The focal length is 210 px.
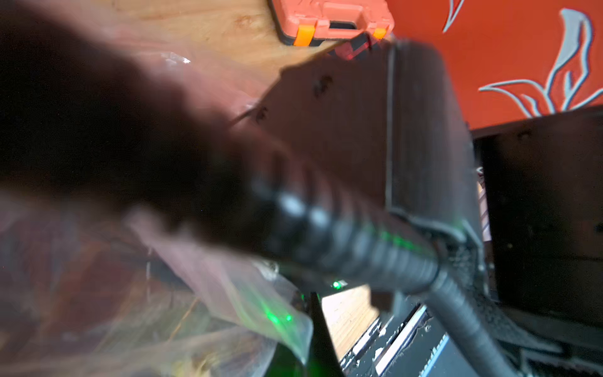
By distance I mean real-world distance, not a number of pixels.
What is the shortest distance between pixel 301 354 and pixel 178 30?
1.491 feet

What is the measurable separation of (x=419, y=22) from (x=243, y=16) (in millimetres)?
472

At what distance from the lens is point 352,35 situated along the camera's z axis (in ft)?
1.438

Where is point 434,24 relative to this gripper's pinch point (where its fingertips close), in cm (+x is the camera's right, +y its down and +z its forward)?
(33.8, -43.6, 45.1)

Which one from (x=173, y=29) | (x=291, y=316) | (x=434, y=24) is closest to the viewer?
(x=291, y=316)

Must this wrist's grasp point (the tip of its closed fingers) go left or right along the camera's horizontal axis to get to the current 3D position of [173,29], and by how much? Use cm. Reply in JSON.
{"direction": "left", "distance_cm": 21.6}

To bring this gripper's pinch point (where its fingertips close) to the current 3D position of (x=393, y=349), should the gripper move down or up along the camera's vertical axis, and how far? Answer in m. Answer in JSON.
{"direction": "down", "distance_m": 0.213}

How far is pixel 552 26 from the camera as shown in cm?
40.5

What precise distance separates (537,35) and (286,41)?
1.654 ft

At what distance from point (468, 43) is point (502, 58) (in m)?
0.081

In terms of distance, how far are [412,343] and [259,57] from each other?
556 millimetres

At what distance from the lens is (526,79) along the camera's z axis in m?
0.461

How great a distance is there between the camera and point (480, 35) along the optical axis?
1.607ft

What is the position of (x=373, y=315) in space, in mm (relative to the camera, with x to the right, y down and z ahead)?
(118, 210, 358)

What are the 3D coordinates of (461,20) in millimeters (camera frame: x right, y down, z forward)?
(376, -364, 502)

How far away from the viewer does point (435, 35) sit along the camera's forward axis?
1.821 feet

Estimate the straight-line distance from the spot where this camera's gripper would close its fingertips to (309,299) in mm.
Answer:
11

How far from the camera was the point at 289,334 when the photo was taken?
71 millimetres

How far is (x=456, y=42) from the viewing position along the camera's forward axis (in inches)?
20.80

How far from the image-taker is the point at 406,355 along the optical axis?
0.363m

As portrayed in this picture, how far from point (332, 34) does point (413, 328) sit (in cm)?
54.0

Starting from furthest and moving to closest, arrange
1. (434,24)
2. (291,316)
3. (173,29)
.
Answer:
(434,24) > (173,29) > (291,316)

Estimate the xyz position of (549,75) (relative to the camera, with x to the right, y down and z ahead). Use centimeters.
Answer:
(50.6, -20.8, 43.4)

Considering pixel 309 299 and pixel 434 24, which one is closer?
pixel 309 299

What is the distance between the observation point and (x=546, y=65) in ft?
1.412

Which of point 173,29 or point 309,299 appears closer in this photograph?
point 309,299
